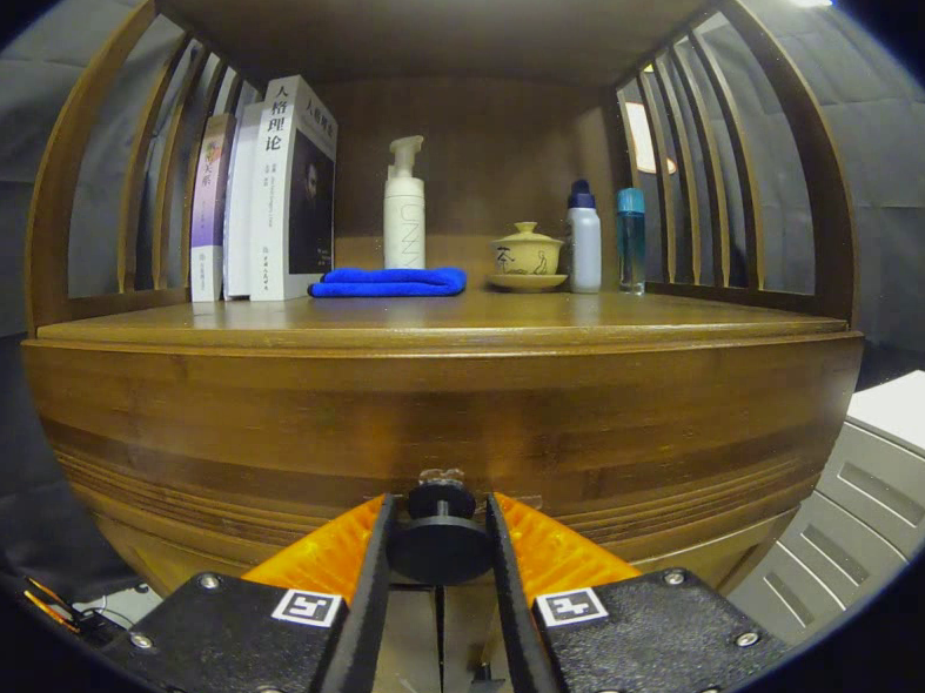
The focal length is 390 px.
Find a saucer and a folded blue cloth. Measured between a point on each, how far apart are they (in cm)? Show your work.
Saucer: pixel (528, 284), depth: about 37.4 cm
Folded blue cloth: pixel (388, 281), depth: about 34.2 cm
Offset across the image: about 13.5 cm
Depth offset = 37.4 - 34.2 = 3.2 cm
Straight-line distance = sqrt(offset across the image^2 + depth offset^2) = sqrt(13.5^2 + 3.2^2) = 13.9 cm
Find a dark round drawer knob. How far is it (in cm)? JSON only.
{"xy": [441, 539], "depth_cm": 11.0}
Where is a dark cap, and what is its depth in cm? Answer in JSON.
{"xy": [582, 194], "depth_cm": 36.5}
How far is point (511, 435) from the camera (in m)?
0.144
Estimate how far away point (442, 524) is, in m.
0.111
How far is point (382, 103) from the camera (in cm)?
43.7
